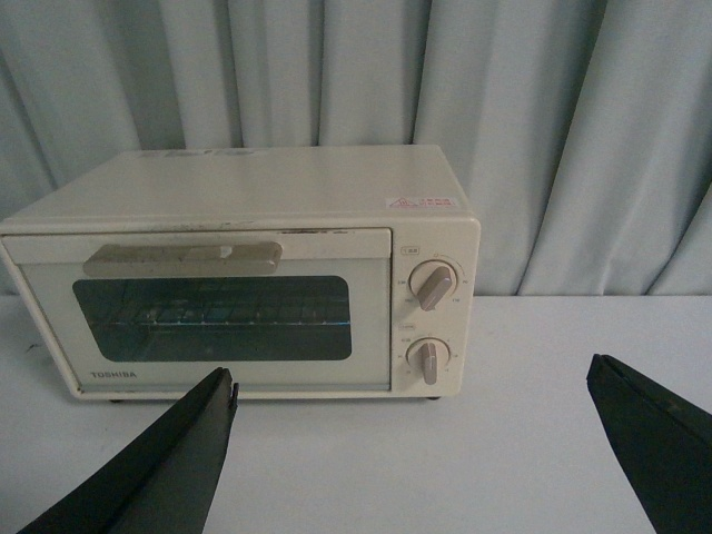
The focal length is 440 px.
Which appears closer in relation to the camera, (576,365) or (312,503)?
(312,503)

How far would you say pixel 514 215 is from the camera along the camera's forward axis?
50.9 cm

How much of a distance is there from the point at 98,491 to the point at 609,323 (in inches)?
22.28

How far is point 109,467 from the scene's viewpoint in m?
0.069

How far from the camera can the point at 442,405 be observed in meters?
0.418

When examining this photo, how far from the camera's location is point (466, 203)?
325 millimetres

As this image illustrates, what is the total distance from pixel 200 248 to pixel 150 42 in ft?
0.862

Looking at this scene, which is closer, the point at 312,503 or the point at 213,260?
the point at 213,260

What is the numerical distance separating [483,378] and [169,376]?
0.980 ft

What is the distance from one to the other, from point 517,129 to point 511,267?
172mm

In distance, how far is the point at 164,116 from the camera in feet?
1.543

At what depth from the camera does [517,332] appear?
511 mm

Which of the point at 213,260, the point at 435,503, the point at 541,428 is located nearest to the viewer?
the point at 213,260

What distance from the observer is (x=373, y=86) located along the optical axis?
17.37 inches

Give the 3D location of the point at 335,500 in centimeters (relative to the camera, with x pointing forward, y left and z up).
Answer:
(34.1, 1.6, -17.7)

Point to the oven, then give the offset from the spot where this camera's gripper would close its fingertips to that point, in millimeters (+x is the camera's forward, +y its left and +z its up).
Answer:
[240, 268], offset (192, 84, 25)

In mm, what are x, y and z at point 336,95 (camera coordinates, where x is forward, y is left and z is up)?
(440, 20, 176)

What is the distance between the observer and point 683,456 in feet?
0.244
